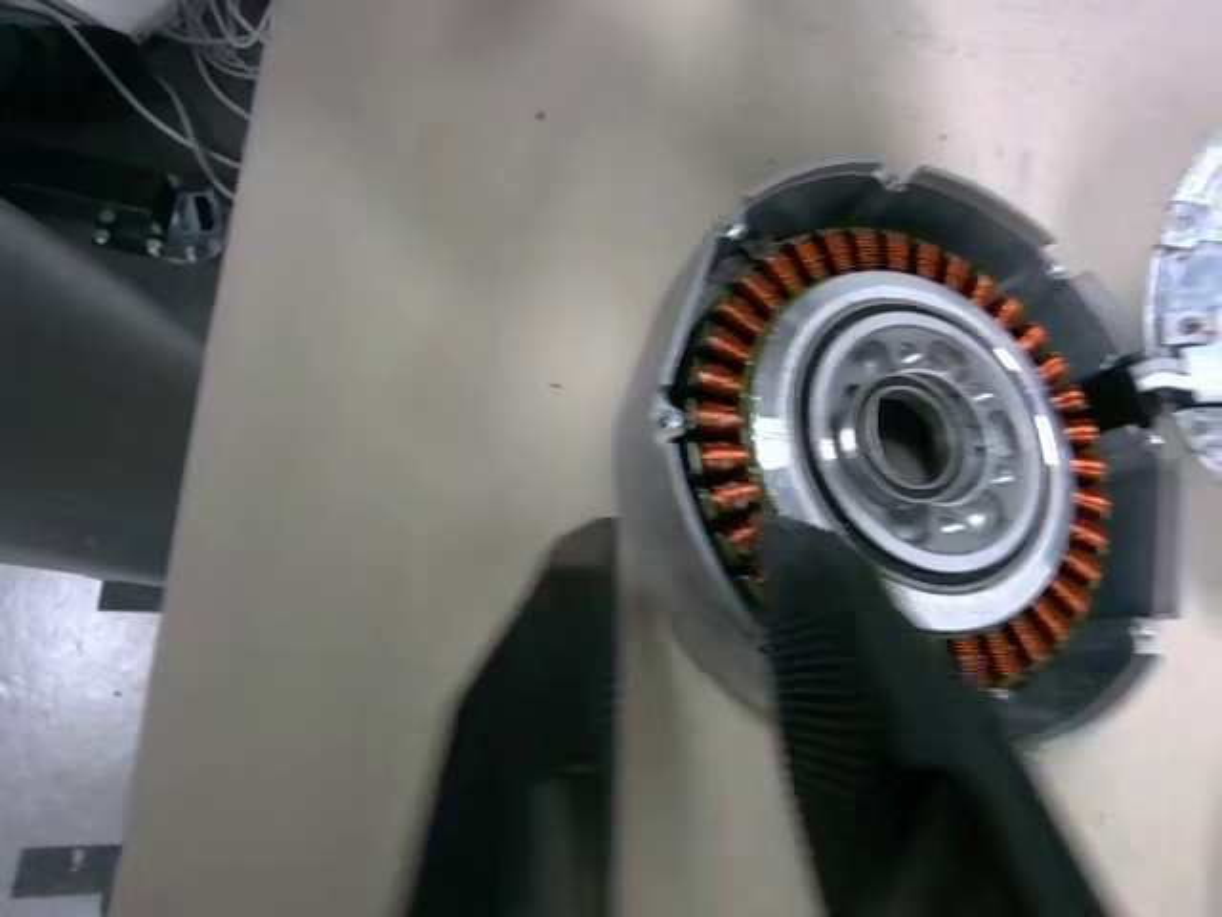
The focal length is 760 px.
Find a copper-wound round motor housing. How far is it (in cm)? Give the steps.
Location: (871, 348)
Opposite edges: (623, 414), (1158, 473)
Apparent size = sqrt((1158 - 623)^2 + (473 - 414)^2) = 538 px
True size: about 8.9 cm
Distance = focal length * true size / apparent size = 760 * 8.9 / 538 = 12.6 cm
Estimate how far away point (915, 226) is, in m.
0.136
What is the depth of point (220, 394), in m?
0.105
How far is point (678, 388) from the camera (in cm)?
10.9
